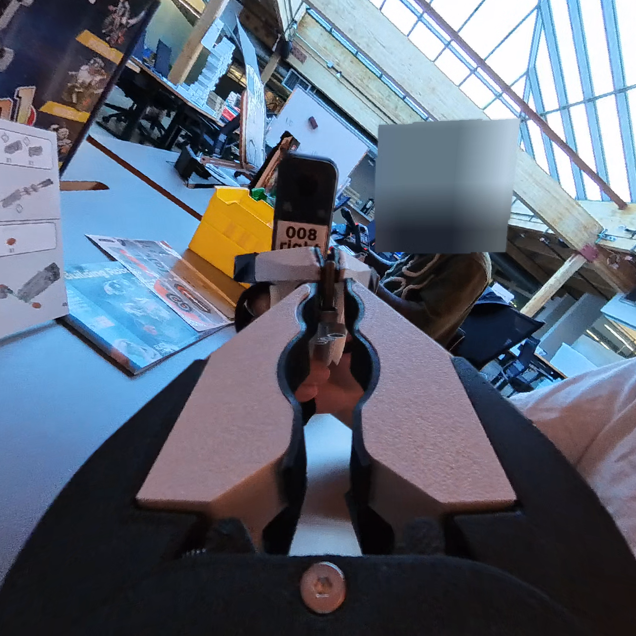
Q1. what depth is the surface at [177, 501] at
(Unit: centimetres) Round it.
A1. around 7 cm

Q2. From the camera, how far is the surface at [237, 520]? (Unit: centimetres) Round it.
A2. around 6 cm

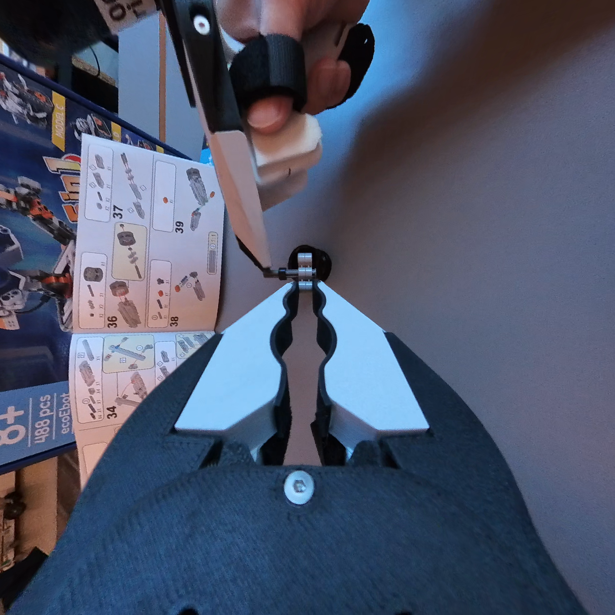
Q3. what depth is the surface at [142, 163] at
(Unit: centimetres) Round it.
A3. around 25 cm

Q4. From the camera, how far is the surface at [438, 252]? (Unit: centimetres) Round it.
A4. around 17 cm

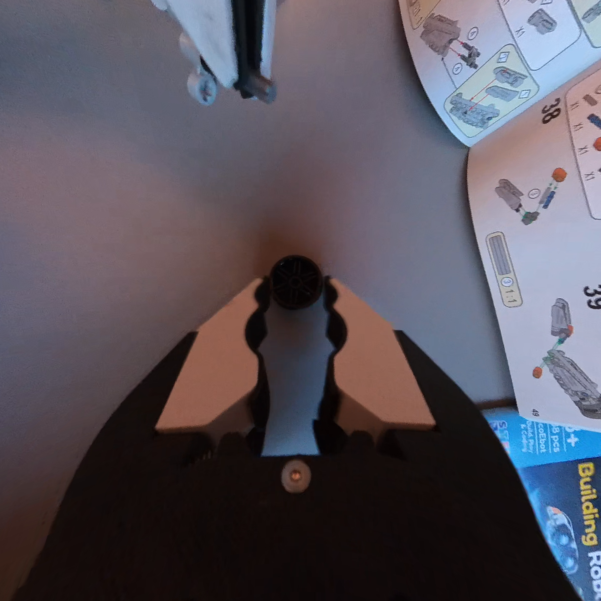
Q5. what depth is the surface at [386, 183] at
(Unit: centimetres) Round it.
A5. around 17 cm

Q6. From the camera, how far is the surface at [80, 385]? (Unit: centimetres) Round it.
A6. around 14 cm

